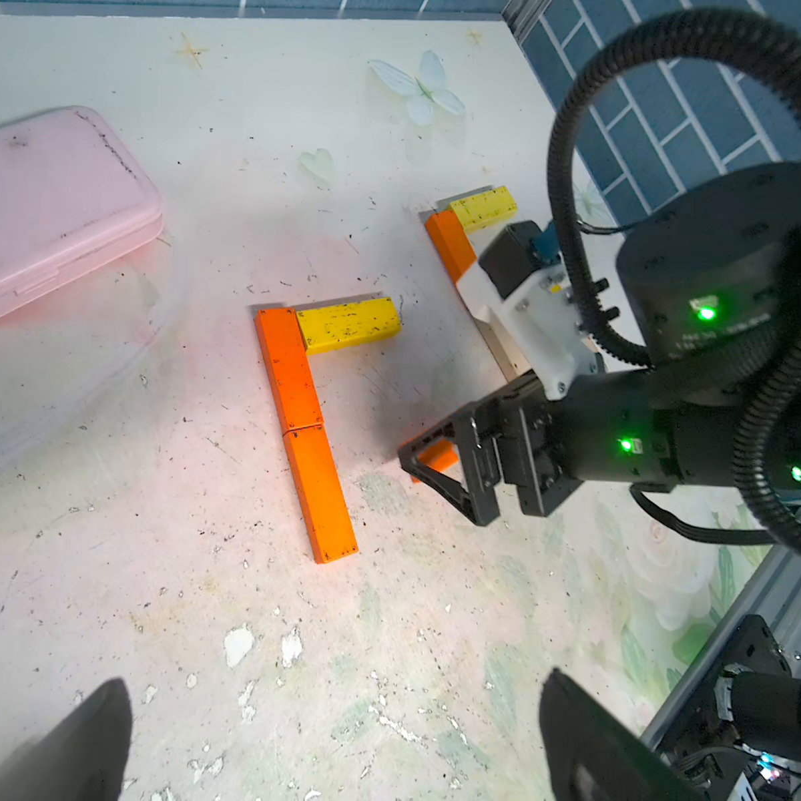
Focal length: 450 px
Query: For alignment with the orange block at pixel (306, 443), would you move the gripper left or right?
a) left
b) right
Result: a) left
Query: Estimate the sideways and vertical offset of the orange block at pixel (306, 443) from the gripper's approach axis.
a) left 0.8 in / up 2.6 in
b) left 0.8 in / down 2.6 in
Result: b) left 0.8 in / down 2.6 in
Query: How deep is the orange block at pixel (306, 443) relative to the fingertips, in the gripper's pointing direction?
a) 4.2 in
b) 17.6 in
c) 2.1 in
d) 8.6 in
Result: d) 8.6 in
